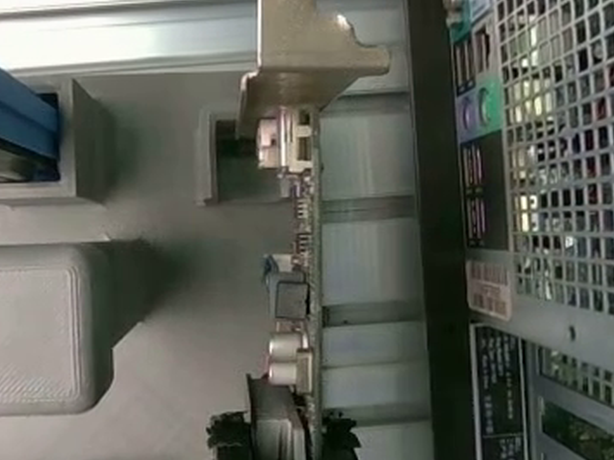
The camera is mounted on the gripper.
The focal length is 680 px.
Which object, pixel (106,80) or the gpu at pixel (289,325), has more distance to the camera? Pixel (106,80).
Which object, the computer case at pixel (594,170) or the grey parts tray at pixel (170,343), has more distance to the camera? The grey parts tray.
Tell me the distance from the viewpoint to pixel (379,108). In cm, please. 26.1 cm.
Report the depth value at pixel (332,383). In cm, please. 26.2 cm.
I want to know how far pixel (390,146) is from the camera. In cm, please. 26.2 cm.
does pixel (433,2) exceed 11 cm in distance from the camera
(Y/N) Y.
